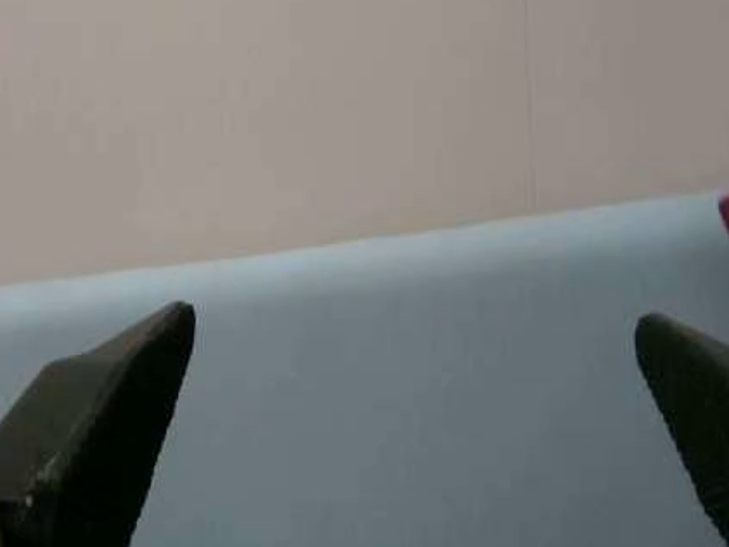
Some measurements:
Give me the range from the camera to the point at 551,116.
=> approx. 29.5 inches
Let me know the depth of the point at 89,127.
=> approx. 33.5 inches
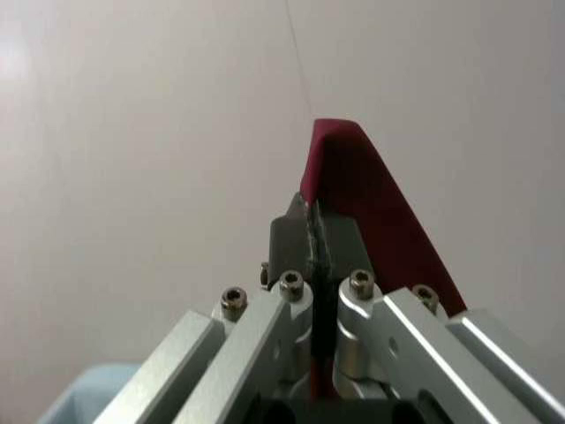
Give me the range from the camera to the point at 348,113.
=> approx. 21.0 inches
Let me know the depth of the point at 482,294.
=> approx. 17.9 inches
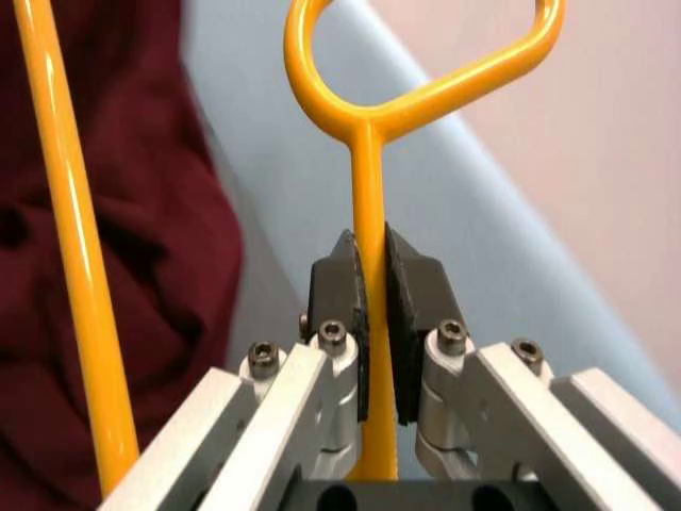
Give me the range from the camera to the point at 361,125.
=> approx. 5.3 inches
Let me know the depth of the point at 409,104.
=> approx. 5.2 inches
